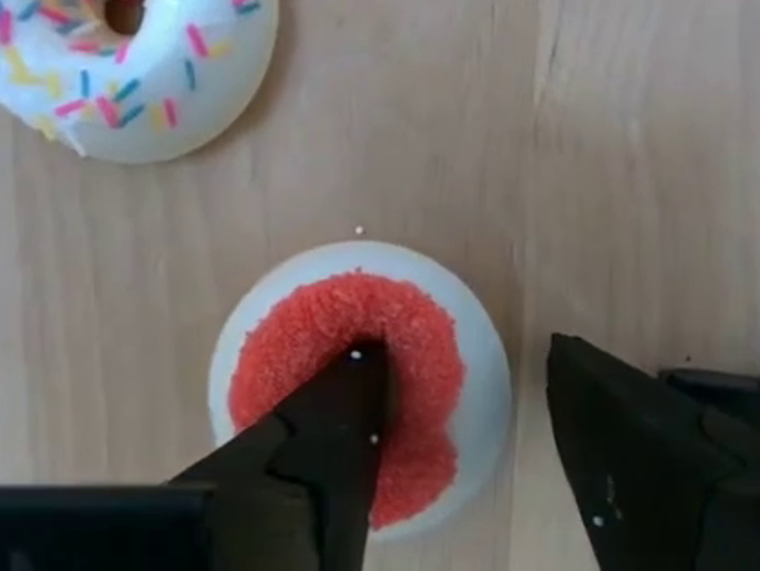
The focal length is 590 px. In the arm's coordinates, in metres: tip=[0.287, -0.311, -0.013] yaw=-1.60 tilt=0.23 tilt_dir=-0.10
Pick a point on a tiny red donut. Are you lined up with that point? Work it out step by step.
Tiny red donut: pixel (358, 305)
Spot straight below the gripper: (460, 351)
Gap right in the image ≈ -0.017 m
Gap up in the image ≈ 0.012 m
Image right, in the arm's axes = (cos(yaw), sin(yaw)) = (cos(-1.60), sin(-1.60)) = (-0.029, -1.000)
Image up, in the arm's axes = (-sin(yaw), cos(yaw)) = (1.000, -0.029)
Move = gap right × image right + gap up × image up = -0.017 × (-0.029, -1.000) + 0.012 × (1.000, -0.029) = (0.012, 0.017) m
Target = tip + move = (0.287, -0.311) + (0.012, 0.017) = (0.299, -0.294) m
Length of the move = √(0.012² + 0.017²) = 0.021 m
Lined up (within 0.02 m)? 0.021 ≥ 0.02, so no
